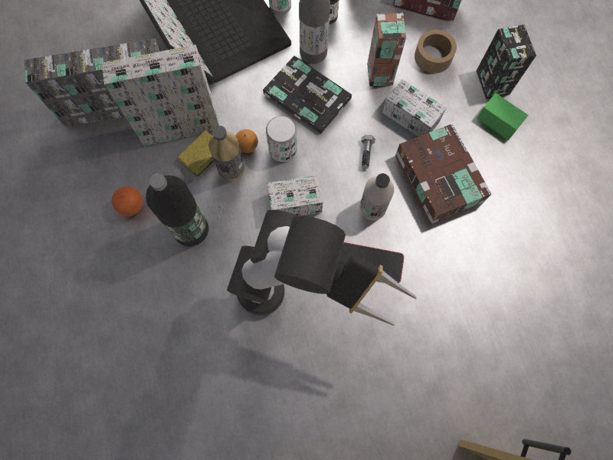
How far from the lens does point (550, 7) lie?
4.938 feet

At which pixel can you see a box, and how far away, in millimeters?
(385, 48), 1275 millimeters

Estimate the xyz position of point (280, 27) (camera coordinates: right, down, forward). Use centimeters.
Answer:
(-7.3, -55.8, 146.9)

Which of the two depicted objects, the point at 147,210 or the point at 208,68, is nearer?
the point at 147,210

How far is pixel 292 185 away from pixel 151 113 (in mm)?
367

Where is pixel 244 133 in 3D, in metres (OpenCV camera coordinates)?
(-0.155, -0.241, 1.327)

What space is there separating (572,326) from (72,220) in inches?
48.17

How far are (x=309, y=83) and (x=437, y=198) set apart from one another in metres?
0.458

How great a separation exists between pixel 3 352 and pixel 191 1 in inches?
40.48

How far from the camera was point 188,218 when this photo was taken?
1136 mm

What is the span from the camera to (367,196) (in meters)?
1.202

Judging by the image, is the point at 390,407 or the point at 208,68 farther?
the point at 208,68

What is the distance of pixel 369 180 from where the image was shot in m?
1.204

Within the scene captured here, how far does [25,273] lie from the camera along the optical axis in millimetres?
1276

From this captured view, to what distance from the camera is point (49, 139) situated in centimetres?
138.0

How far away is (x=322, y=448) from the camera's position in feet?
3.813

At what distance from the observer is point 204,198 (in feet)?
4.374

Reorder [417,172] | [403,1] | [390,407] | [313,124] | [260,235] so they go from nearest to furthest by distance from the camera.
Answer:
[260,235]
[390,407]
[417,172]
[313,124]
[403,1]
